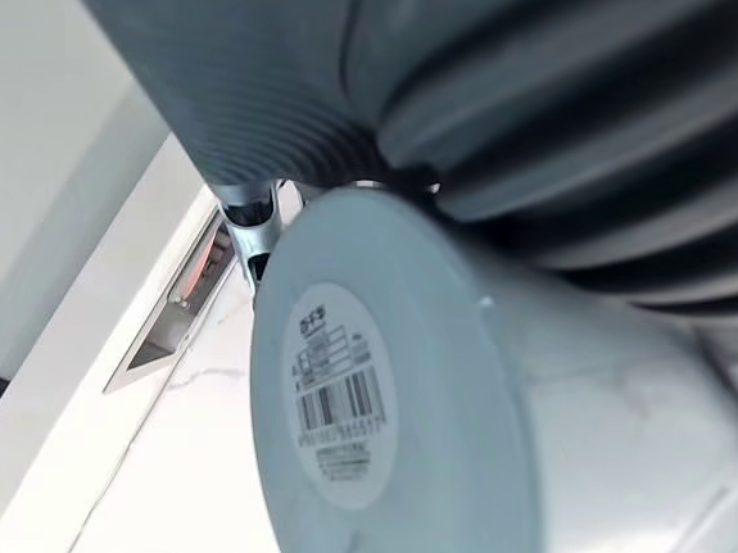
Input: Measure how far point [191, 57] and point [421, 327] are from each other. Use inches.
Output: 2.2 inches
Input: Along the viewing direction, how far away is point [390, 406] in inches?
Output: 2.6 inches
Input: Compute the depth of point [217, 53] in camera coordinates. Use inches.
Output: 2.5 inches
